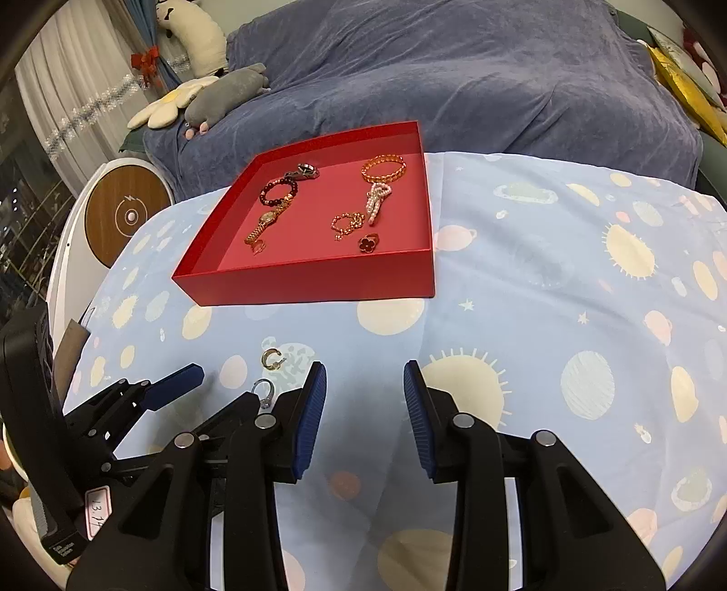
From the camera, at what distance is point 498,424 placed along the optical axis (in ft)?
0.461

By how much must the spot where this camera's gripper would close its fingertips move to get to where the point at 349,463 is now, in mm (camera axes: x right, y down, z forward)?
(-10, 66, 20)

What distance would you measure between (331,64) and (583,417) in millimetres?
1308

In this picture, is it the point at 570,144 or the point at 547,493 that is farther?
the point at 570,144

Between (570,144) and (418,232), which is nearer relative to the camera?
(418,232)

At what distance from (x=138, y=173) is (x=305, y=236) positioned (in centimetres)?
110.5

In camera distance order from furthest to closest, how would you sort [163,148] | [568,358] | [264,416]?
[163,148] → [568,358] → [264,416]

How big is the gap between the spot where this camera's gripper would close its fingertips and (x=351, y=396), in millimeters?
56

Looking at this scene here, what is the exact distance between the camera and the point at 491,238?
0.219 metres

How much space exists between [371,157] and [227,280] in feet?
0.829

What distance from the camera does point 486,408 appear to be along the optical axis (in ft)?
0.488

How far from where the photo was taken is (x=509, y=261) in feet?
0.666

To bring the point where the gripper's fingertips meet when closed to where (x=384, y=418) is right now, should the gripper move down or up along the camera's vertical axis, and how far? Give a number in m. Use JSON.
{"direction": "down", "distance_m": 0.040}

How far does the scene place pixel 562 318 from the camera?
165mm

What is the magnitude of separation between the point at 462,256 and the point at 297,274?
0.131 meters

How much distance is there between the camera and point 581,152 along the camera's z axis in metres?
0.526

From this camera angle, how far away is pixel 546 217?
217 millimetres

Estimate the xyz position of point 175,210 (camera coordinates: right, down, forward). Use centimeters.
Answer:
(-39.0, -17.5, 46.4)

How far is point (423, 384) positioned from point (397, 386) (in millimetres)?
80

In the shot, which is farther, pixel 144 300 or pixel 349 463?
pixel 144 300

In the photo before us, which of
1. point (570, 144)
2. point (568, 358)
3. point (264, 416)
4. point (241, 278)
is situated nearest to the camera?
point (264, 416)

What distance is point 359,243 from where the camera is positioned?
0.253m

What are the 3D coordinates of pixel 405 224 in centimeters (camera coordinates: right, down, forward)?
(4.0, -6.7, 25.8)

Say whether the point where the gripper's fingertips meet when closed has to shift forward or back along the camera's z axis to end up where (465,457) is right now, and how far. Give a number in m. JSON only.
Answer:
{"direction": "back", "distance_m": 0.067}

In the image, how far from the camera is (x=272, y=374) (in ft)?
0.650

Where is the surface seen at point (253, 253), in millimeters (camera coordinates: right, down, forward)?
(-122, -46, 290)

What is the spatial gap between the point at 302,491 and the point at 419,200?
27.4cm
